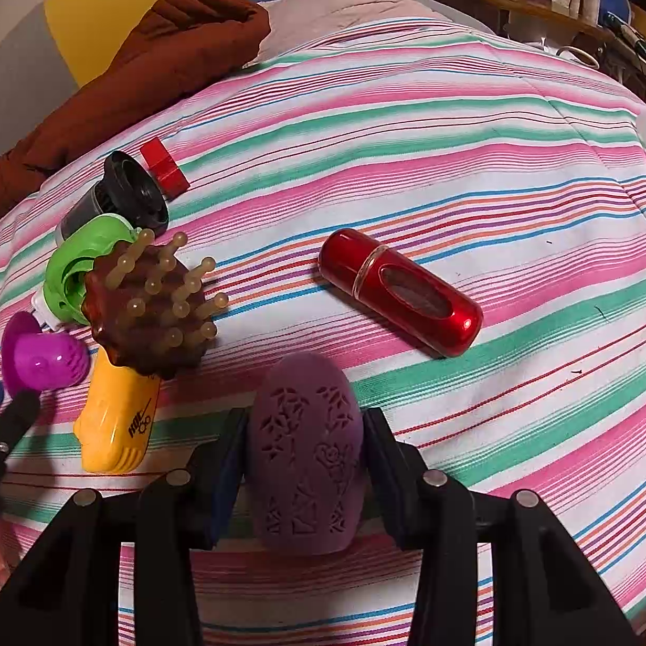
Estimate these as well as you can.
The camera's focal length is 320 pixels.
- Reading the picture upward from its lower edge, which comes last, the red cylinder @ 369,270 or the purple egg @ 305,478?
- The red cylinder.
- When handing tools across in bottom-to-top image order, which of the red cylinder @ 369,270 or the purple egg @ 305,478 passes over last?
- The red cylinder.
